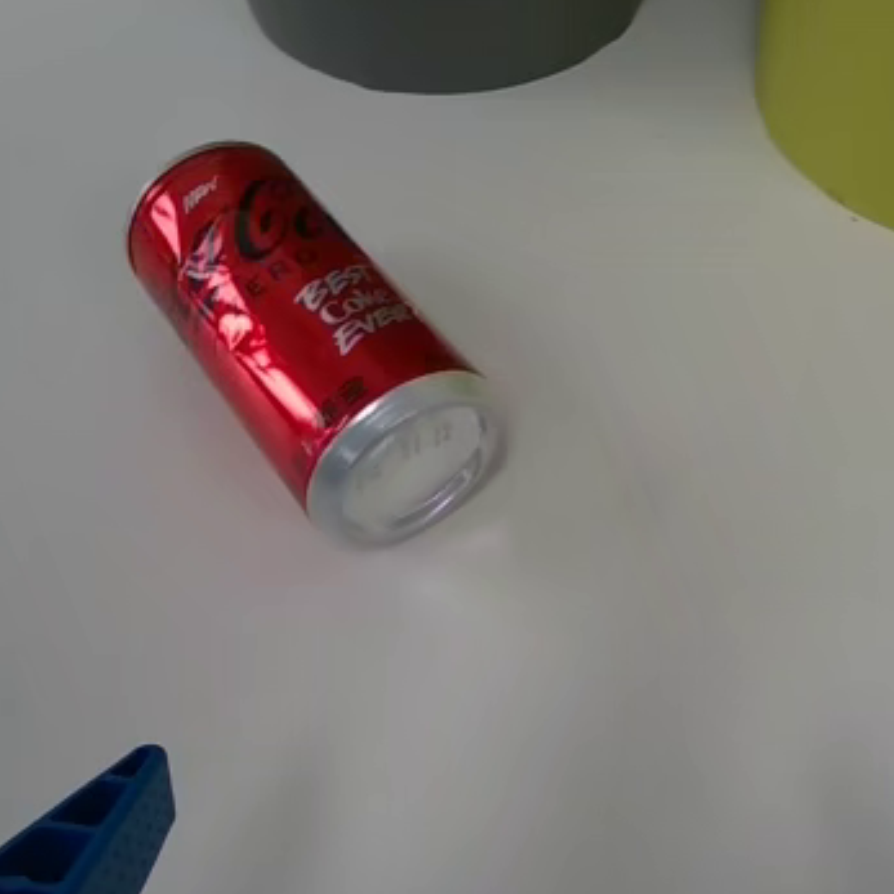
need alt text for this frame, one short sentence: A red Coke Zero can lies on its side on a pale surface.
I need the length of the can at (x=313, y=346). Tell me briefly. Somewhere around 4.4 in.
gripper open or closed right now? Looks open, though only one finger is visible.
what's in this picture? A red and silver soda can lies on a pale surface, with the bases of a dark grey object and a yellow-green object at the top and a blue gripper finger at the bottom left.
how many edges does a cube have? A cube has 12 edges.
